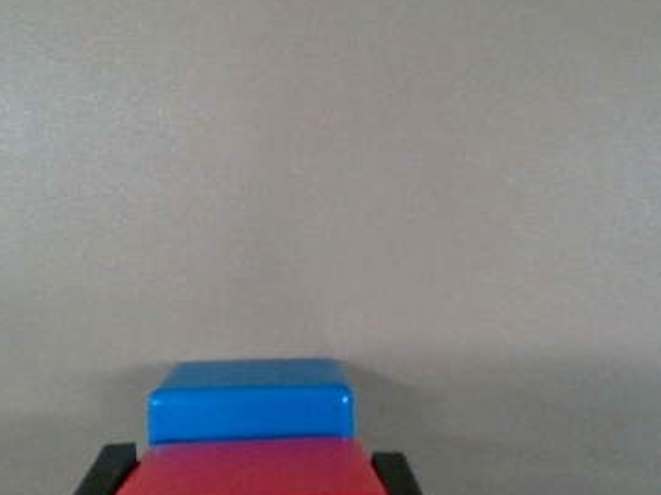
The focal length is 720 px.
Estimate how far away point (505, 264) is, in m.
0.225
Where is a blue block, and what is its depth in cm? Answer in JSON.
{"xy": [286, 396], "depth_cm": 17.7}
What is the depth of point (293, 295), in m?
0.222
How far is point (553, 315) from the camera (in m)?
0.225
